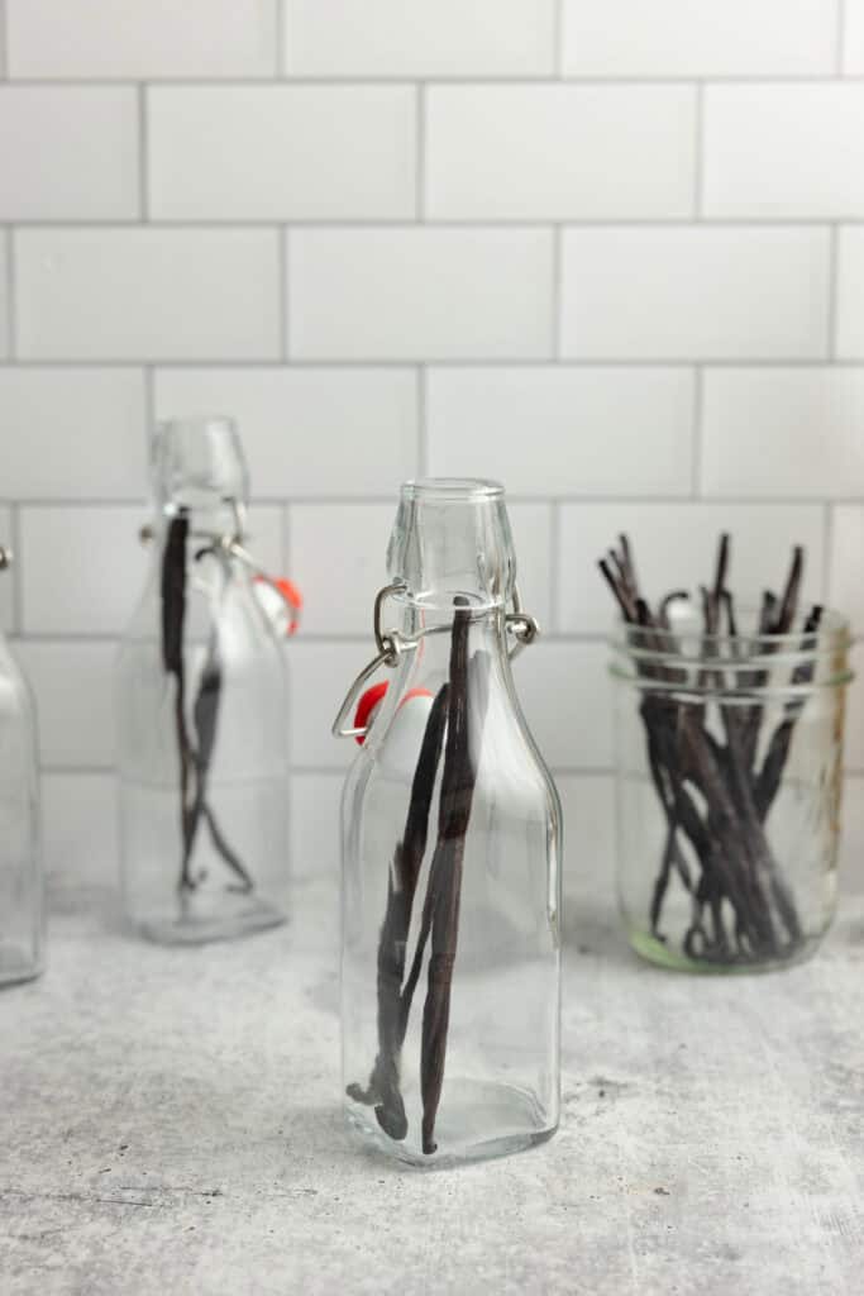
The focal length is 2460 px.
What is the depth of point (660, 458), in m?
0.971
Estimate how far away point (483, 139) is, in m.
0.949
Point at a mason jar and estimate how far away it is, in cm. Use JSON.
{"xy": [728, 790], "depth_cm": 87.1}
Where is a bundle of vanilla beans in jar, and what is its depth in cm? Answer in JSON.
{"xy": [716, 753], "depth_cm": 87.3}
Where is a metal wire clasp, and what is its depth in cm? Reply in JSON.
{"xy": [402, 646], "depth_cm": 72.9}
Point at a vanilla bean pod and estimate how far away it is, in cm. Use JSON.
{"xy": [450, 862], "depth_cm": 72.5}
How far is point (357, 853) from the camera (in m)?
0.743
